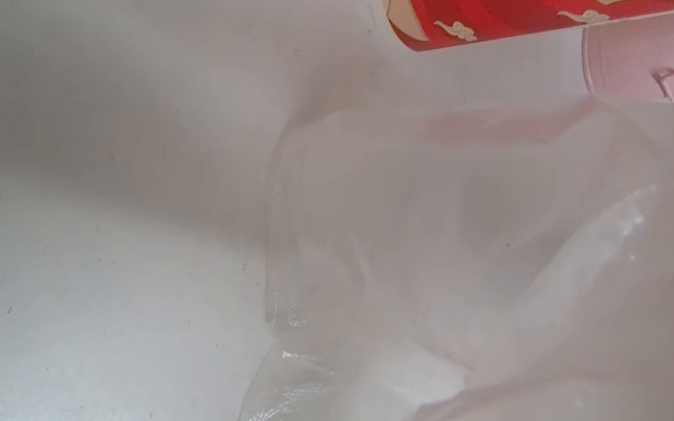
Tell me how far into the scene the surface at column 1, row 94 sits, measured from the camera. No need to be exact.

18 cm.

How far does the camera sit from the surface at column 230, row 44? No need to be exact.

23 cm.

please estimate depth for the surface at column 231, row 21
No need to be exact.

23 cm.

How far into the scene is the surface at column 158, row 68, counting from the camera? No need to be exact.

21 cm.

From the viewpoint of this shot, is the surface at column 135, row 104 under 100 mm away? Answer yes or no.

No.

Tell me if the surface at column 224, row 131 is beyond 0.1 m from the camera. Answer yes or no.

Yes.

